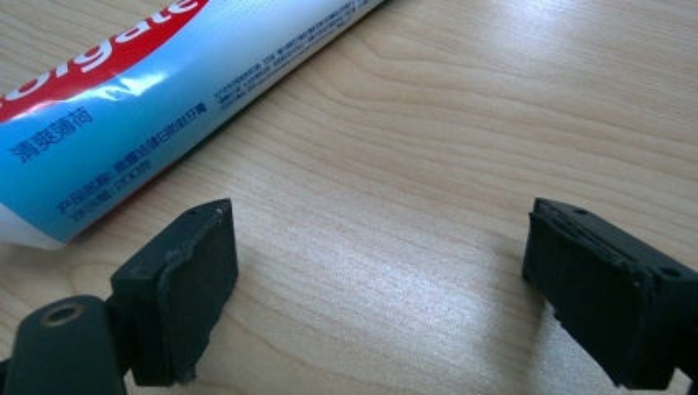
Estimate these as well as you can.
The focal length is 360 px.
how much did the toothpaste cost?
can't tell from a photo
please estimate depth for point (583, 321)
I need it in meters.
0.069 m
What depth would a depth sensor at the camera report for the tube located at (148, 91) in meters?
0.097 m
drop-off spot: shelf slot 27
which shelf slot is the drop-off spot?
it's shelf slot 27.
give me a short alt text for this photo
a colgate tube on a wooden tabletop beside an open black gripper.
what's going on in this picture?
a blue, white and red colgate toothpaste tube lies on a light wood-grain surface, with two black gripper fingers reaching in from the bottom corners.
